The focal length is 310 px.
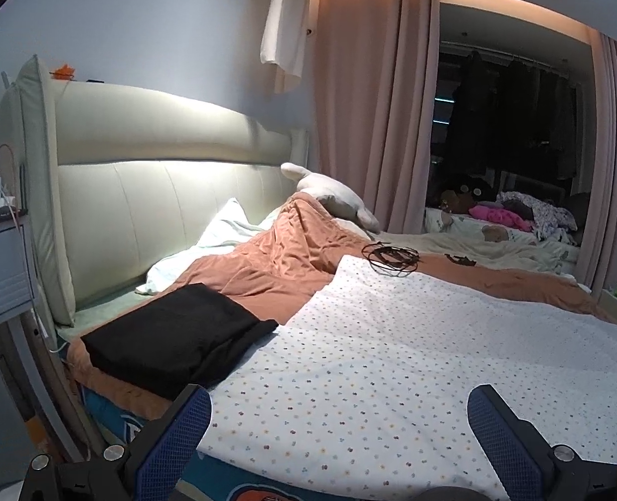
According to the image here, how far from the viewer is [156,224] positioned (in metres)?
0.94

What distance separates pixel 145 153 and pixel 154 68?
0.42 meters

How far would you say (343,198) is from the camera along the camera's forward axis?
143.2 centimetres

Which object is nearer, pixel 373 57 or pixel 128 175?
pixel 128 175

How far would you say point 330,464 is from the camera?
12.95 inches

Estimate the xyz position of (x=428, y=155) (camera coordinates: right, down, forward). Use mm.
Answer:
(761, -640, 1827)

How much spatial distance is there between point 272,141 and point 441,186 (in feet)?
4.82

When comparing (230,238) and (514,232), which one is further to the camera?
(514,232)

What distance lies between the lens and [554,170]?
1810mm

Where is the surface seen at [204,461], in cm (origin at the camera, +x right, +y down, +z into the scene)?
(-17.9, 33.1, 39.1)

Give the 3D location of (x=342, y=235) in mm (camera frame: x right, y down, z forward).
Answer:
(144, -62, 1287)

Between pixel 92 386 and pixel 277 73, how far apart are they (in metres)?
1.96

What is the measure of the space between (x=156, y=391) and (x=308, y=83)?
2.17 meters

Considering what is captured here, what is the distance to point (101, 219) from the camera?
72.6 cm

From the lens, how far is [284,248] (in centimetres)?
121.1

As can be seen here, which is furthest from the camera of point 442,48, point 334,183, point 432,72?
point 442,48

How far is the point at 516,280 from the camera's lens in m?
1.02

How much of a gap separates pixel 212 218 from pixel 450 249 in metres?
1.18

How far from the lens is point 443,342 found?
2.267 feet

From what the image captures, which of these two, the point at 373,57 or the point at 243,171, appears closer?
the point at 243,171

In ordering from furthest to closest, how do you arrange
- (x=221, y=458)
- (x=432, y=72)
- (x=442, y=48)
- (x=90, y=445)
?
(x=442, y=48) → (x=432, y=72) → (x=90, y=445) → (x=221, y=458)

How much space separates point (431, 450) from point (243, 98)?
1794 mm

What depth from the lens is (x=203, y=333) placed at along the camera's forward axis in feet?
1.81
